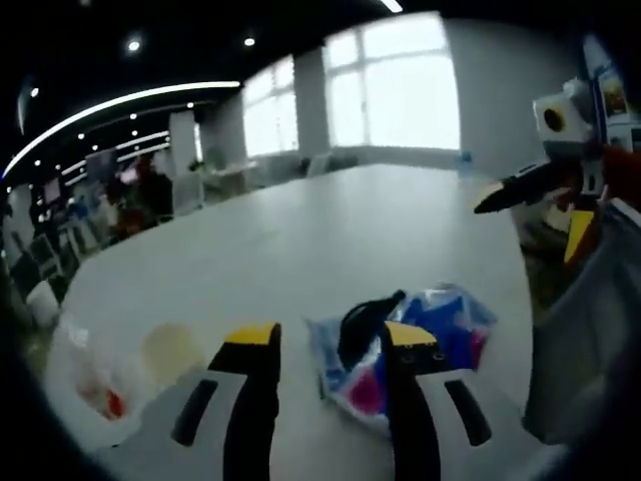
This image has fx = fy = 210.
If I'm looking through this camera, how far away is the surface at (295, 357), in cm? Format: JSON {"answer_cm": 20.5}
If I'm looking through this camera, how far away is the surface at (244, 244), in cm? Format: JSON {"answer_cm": 48.8}
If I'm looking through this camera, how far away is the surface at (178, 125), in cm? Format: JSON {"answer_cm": 380.6}
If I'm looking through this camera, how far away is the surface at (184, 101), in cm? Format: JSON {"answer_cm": 339.5}
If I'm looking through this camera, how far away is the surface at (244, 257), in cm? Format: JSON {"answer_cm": 42.8}
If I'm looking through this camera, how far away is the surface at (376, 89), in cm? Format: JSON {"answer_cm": 214.2}
